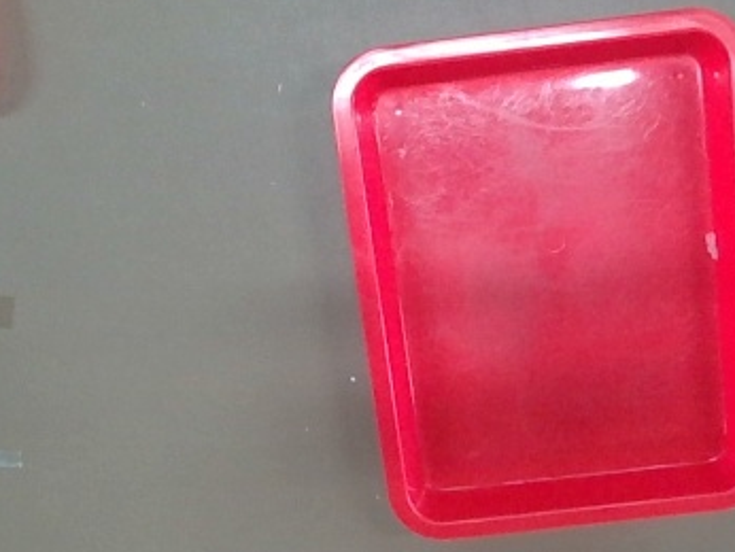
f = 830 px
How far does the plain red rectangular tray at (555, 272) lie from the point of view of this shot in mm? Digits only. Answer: 552
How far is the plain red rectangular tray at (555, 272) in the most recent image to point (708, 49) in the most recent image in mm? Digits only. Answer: 172
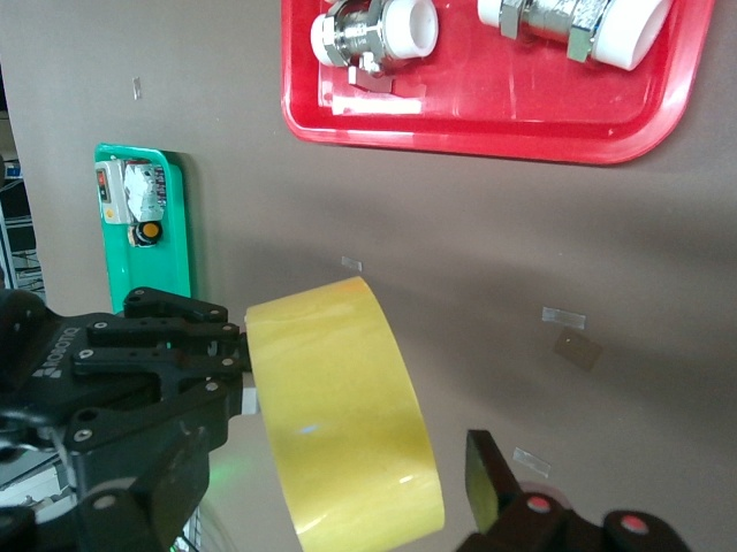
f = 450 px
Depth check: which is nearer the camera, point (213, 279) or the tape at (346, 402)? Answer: tape at (346, 402)
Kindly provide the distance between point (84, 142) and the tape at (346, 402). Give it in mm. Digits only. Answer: 893
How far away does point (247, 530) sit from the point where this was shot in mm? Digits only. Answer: 731
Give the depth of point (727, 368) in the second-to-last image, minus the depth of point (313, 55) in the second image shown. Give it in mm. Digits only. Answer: 122
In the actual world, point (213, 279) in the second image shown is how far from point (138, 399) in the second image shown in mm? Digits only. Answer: 430
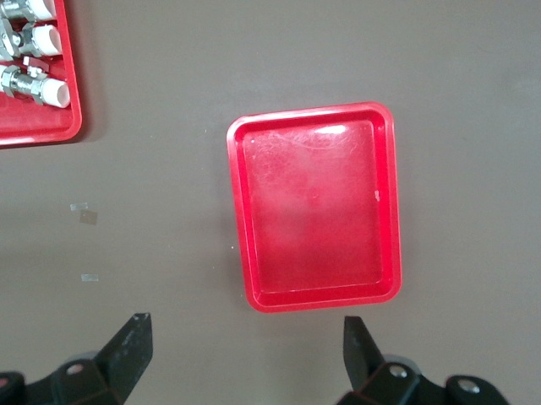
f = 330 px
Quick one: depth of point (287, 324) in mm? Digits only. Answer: 593
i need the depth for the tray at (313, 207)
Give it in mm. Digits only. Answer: 559
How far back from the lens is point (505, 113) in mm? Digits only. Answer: 530
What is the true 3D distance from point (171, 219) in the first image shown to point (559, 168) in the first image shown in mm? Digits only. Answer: 267
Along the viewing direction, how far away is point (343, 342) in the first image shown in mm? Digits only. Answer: 581
